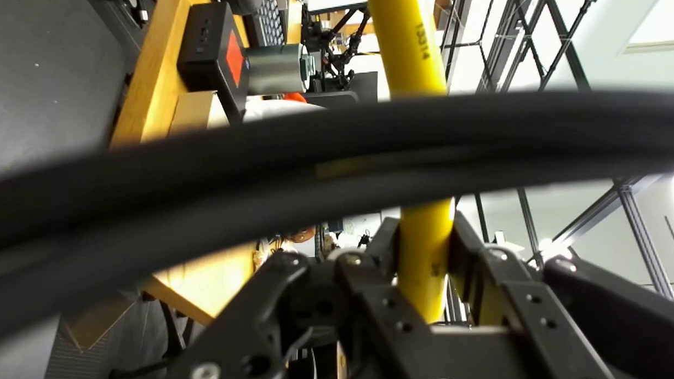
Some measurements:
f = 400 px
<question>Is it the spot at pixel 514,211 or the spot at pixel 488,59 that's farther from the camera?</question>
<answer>It's the spot at pixel 514,211.</answer>
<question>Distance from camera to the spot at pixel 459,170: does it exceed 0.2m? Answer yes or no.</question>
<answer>No</answer>
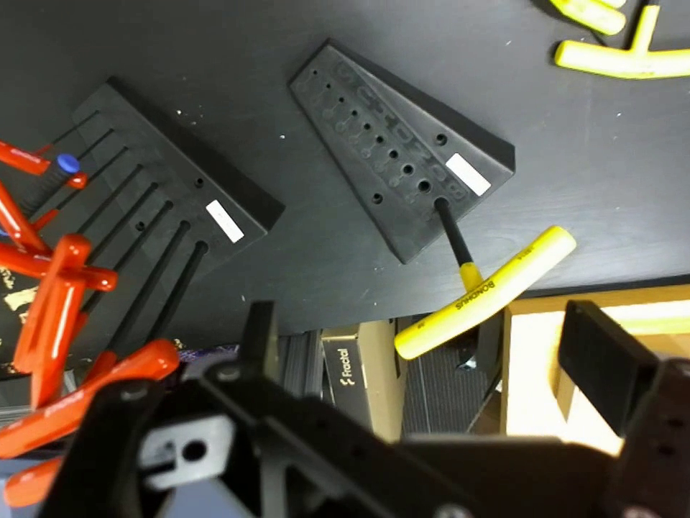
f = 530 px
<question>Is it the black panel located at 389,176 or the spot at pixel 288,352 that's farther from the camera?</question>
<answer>It's the spot at pixel 288,352.</answer>
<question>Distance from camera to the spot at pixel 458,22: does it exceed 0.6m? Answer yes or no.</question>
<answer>No</answer>
